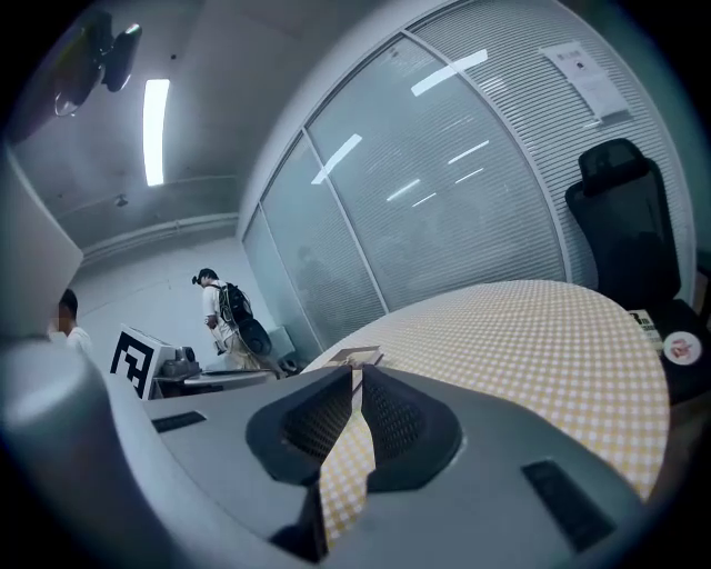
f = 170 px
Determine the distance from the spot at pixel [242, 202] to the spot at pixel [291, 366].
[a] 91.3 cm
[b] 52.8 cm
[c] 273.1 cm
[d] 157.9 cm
[c]
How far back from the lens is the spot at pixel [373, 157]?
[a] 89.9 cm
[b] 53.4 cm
[a]
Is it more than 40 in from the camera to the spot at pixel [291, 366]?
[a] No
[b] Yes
[b]
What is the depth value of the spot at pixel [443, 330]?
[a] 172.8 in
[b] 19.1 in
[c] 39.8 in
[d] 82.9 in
[b]
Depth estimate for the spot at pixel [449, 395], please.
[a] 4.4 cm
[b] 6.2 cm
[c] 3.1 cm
[b]
